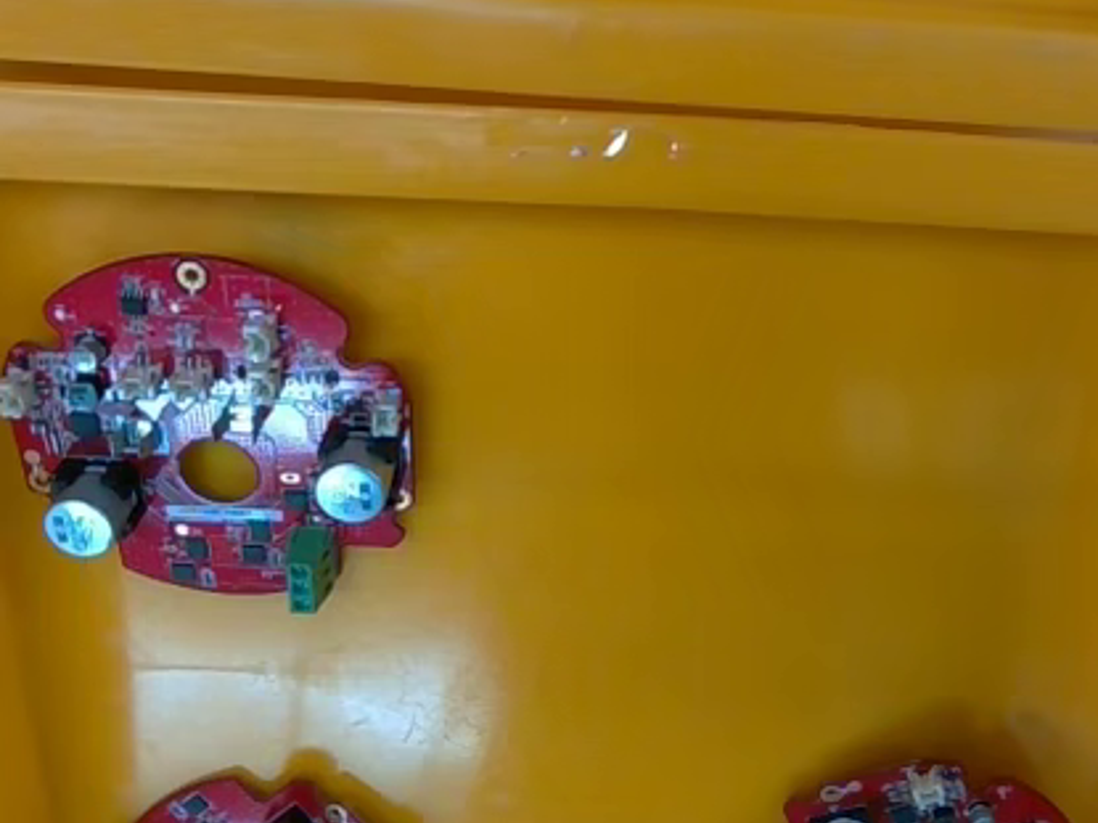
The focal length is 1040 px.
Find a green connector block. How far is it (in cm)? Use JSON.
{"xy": [310, 557], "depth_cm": 24.4}
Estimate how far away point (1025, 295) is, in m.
0.243
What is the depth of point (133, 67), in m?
0.158
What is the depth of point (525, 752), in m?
0.286
